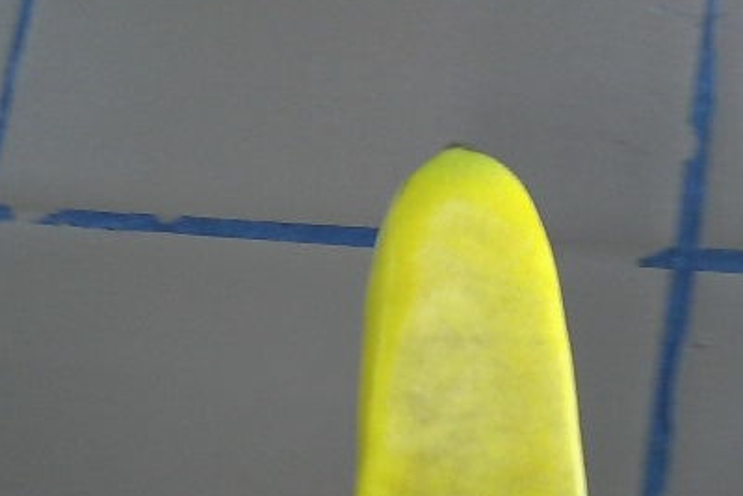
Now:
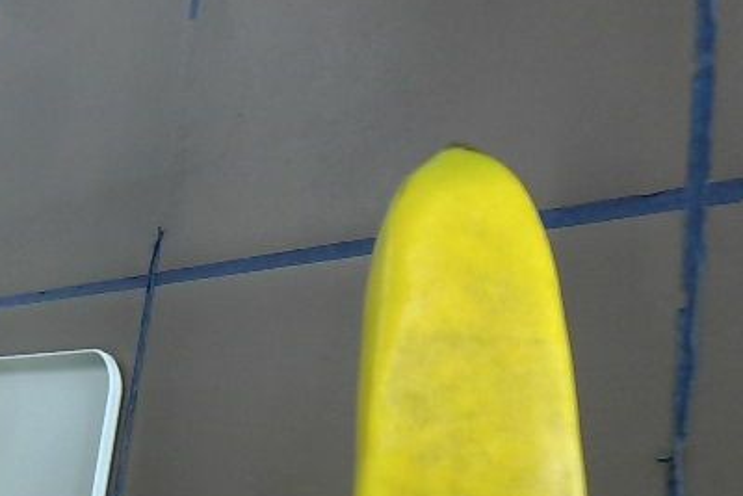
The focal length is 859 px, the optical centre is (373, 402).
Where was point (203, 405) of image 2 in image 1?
out of view
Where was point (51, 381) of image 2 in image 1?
out of view
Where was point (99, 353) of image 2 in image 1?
out of view
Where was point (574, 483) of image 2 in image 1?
moved
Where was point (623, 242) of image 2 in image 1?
out of view
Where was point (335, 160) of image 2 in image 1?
out of view
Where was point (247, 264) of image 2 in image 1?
out of view
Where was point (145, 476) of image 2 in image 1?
out of view
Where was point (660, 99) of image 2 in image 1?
out of view
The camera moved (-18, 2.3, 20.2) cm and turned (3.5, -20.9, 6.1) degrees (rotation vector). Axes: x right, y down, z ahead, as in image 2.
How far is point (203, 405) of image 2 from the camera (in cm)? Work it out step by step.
Same point in image 1: out of view, so can't triangulate
Depth ≈ 56.4 cm
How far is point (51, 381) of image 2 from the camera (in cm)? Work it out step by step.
Same point in image 1: out of view, so can't triangulate
Depth ≈ 70.3 cm
